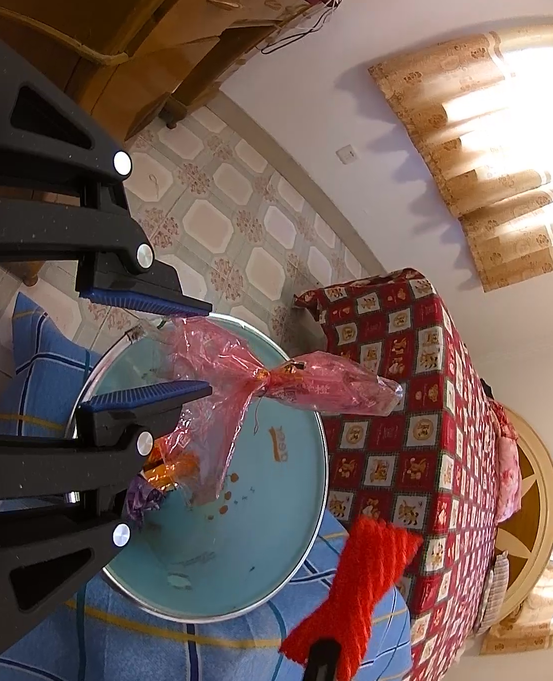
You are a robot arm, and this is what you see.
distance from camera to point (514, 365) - 216.3 centimeters
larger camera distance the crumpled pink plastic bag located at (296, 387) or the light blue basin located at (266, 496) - the light blue basin
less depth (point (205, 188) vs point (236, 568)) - point (236, 568)
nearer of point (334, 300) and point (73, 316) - point (73, 316)
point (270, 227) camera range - 130.8 centimeters
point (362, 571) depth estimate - 13.4 centimeters
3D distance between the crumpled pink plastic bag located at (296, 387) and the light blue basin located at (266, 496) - 19.4 centimeters
